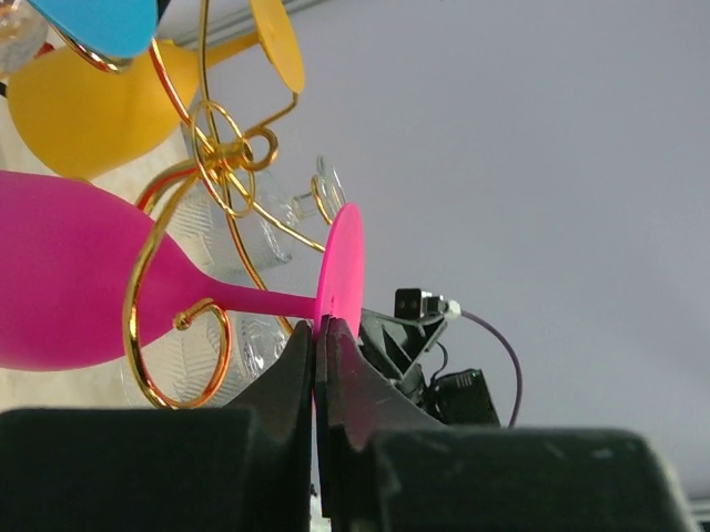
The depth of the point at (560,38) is 81.1 centimetres.
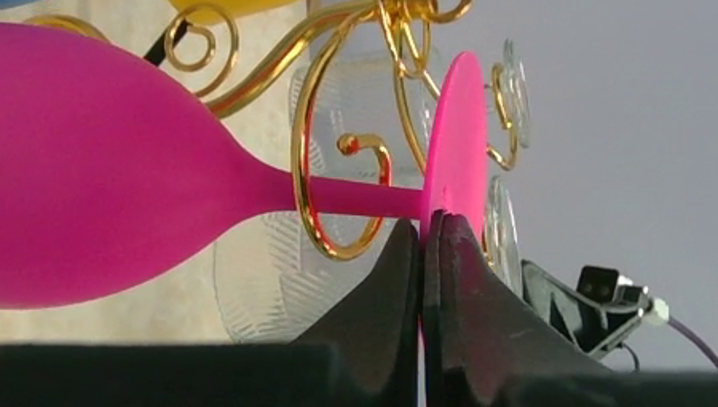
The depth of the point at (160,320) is 62.4 centimetres.
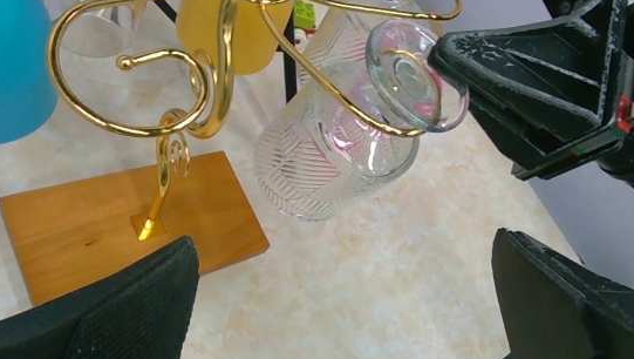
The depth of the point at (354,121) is 23.0 centimetres.
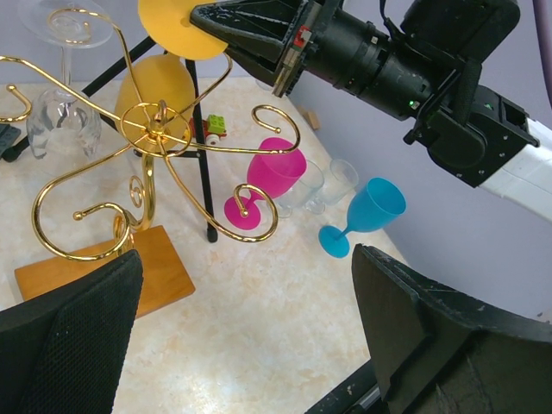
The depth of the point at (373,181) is 69.0 centimetres.
